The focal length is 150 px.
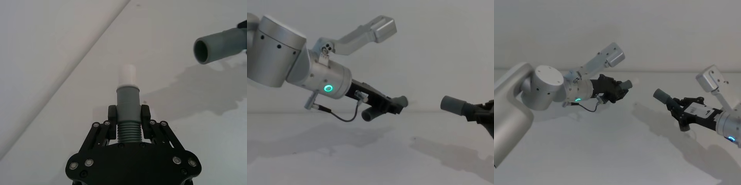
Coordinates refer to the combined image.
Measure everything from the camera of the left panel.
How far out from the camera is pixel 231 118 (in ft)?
0.762

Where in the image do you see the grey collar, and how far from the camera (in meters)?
(128, 97), 0.150 meters

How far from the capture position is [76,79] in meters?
0.294

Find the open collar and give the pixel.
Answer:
(214,45)

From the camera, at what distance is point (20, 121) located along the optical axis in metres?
0.255

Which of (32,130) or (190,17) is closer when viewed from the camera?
(32,130)

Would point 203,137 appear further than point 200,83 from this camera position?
No

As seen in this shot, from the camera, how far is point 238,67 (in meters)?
0.288

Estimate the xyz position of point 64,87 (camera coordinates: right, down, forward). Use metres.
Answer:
(-0.111, -0.010, 0.285)

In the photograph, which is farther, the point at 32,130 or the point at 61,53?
the point at 61,53

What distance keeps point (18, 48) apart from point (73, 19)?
5.43 inches

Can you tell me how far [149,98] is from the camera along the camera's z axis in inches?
10.30

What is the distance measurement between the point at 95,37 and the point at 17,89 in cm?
21.1

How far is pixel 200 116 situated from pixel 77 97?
0.208 metres

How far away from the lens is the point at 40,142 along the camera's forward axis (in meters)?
0.230

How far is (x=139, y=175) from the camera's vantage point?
0.085m

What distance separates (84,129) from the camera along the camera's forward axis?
0.236 meters

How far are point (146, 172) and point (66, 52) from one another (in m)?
0.310

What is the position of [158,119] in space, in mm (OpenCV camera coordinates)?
(55, 42, 239)
